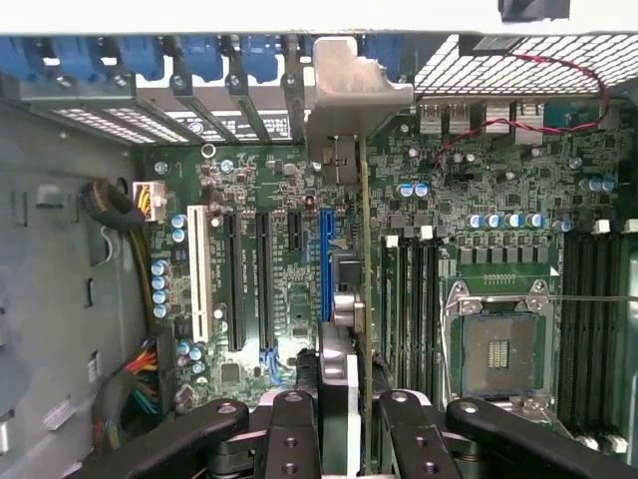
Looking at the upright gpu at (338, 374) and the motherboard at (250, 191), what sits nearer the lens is the upright gpu.
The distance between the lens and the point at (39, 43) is 12.6 cm.
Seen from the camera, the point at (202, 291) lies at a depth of 24.3 cm.
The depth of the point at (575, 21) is 10.4 cm.
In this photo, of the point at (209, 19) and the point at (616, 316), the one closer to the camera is the point at (209, 19).
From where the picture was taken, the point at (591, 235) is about 25.4 cm away.
